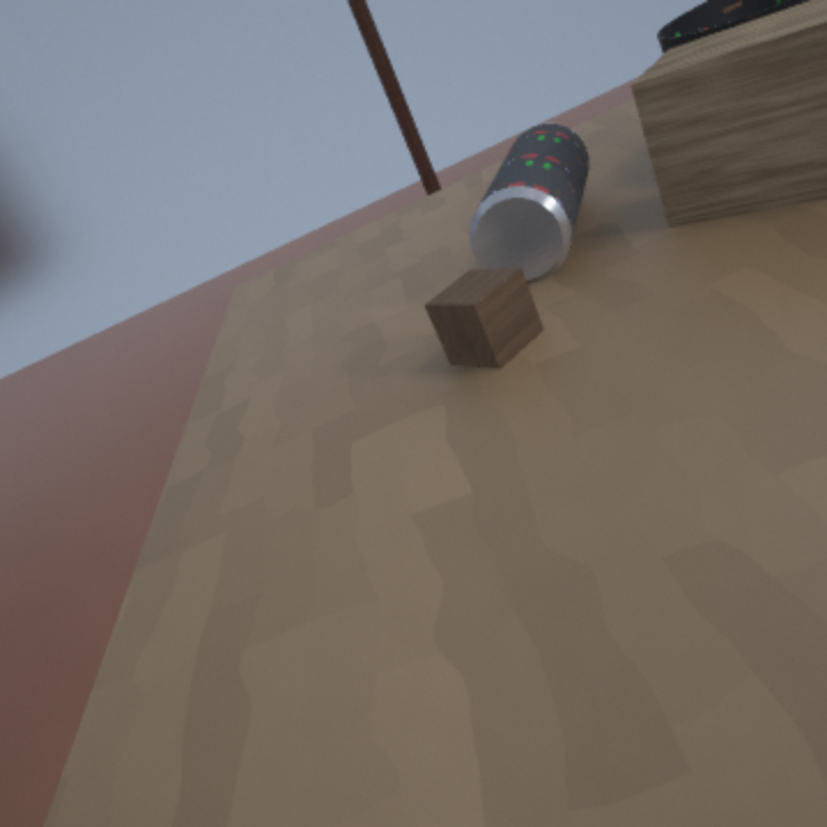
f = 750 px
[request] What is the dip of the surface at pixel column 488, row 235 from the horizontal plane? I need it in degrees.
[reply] 89 degrees
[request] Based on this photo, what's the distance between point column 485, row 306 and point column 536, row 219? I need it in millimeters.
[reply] 82 mm
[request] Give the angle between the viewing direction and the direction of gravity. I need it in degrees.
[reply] 64 degrees
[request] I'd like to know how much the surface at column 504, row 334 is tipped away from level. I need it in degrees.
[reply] 90 degrees
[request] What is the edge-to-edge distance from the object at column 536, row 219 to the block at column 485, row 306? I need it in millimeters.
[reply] 40 mm
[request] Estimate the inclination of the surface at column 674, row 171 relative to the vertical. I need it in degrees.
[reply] 0 degrees
